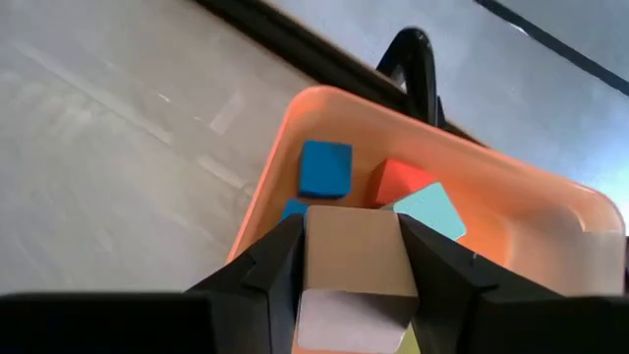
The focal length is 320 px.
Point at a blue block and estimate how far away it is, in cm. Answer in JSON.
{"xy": [326, 156], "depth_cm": 19.5}
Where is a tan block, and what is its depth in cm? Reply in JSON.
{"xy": [359, 296], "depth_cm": 7.6}
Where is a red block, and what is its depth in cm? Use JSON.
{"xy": [398, 178], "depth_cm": 19.9}
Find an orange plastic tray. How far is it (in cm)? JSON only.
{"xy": [544, 225], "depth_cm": 21.6}
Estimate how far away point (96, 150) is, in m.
0.211
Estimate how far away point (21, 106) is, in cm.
21.0
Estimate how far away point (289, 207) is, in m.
0.196
